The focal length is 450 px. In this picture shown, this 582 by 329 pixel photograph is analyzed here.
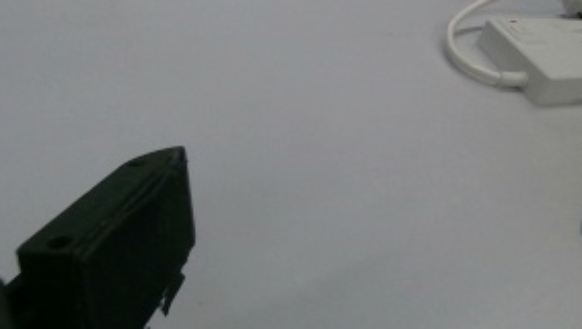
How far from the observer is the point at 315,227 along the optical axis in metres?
0.21

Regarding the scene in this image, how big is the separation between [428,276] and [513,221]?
6.4cm

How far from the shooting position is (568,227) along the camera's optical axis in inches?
8.83

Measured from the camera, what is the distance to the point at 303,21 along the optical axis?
0.35m

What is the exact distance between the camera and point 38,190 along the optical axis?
21.1 centimetres

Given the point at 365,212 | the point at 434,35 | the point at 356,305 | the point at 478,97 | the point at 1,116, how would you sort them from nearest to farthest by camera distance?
the point at 356,305 < the point at 365,212 < the point at 1,116 < the point at 478,97 < the point at 434,35

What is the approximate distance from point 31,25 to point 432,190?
0.27 m

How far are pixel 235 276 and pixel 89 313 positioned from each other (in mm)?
130

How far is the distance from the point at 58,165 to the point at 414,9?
31.4 cm

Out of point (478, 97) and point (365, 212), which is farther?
point (478, 97)

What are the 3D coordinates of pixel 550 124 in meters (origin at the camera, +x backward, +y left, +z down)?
(-0.290, -0.179, -0.027)

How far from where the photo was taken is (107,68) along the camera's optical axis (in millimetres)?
279

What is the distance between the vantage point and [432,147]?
0.853 ft

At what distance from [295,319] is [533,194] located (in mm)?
155

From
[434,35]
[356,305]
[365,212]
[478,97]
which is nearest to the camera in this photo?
[356,305]

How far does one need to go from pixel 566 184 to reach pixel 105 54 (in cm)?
29.2

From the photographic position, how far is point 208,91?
27.4 centimetres

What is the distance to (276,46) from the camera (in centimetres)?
31.9

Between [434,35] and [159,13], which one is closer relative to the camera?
[159,13]

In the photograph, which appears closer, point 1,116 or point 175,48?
point 1,116

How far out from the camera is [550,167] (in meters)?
0.26

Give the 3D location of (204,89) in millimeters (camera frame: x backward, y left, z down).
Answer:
(-276, 51, -46)

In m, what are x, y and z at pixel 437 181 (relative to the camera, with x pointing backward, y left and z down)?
(-0.240, -0.081, 0.010)
